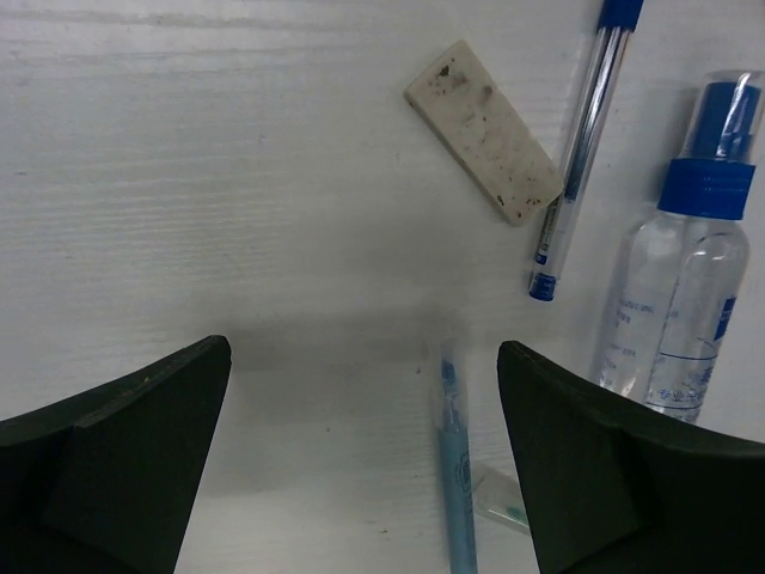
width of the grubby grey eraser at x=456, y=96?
2.2 centimetres.
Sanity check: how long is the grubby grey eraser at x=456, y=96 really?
5.4 centimetres.
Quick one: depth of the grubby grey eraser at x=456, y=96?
13.0 centimetres.
